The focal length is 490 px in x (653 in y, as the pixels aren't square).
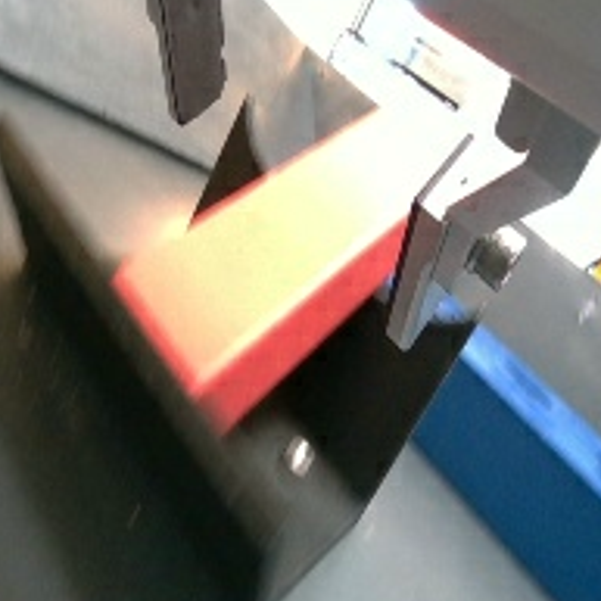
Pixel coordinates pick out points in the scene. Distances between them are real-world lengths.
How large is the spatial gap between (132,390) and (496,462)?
0.722ft

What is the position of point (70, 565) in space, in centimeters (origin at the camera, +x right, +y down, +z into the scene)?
(-4.9, 4.2, 10.0)

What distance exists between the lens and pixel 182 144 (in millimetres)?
413

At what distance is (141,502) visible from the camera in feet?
0.408

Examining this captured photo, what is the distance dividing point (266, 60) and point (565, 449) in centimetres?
45.3

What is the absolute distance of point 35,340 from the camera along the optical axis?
14.0cm

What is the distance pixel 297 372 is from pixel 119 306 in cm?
9.9

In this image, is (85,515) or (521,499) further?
(521,499)

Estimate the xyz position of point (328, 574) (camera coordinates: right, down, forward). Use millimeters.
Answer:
(9, 65, 156)

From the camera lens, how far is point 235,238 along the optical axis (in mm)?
146

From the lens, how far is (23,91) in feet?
0.930

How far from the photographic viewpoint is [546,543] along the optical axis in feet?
0.854

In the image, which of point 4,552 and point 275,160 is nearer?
point 4,552

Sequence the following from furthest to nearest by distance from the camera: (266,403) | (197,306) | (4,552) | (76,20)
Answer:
(76,20) > (266,403) > (197,306) > (4,552)

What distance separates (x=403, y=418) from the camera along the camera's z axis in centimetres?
17.7

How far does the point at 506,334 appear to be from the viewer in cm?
56.2

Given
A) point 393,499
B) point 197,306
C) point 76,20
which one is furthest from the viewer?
point 76,20

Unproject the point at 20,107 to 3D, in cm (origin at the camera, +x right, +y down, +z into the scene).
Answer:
(-15.9, -8.3, 26.3)

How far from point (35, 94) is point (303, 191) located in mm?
223

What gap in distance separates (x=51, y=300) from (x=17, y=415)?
3.8 cm

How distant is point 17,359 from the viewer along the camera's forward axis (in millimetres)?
130

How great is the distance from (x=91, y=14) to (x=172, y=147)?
0.320 feet
